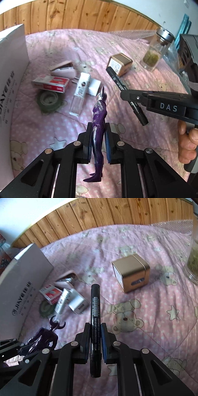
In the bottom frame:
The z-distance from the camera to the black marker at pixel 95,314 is 5 in.
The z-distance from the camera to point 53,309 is 8 in.
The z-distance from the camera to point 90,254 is 10 in.
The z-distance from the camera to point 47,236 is 18 in.
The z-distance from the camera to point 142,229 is 11 in.
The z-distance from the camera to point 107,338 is 3 in.
